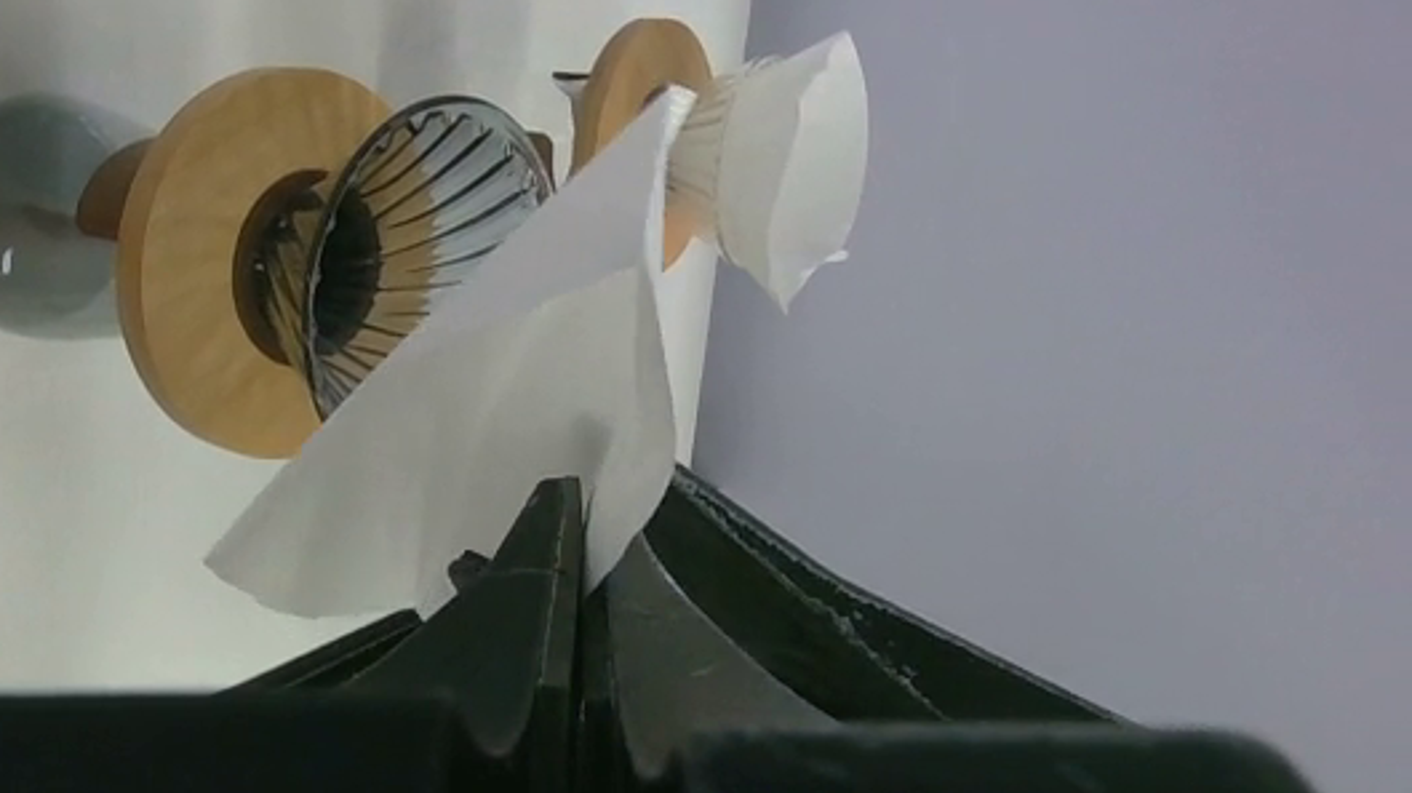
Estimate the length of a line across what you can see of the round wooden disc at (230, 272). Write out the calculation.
True size ≈ 10.6 cm
Edge pixels: (193, 430), (278, 69)
Size in the image = √((278 - 193)² + (430 - 69)²) = 371 px
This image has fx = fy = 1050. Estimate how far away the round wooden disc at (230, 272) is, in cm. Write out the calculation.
Distance from the camera = focal length · true size / size in the image = 1050 · 10.6 / 371 = 30.0 cm
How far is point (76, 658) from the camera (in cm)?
44.2
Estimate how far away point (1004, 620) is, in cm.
87.7
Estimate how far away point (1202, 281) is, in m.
0.763
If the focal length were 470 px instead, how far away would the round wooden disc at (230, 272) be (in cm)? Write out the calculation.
Distance from the camera = focal length · true size / size in the image = 470 · 10.6 / 371 = 13.4 cm
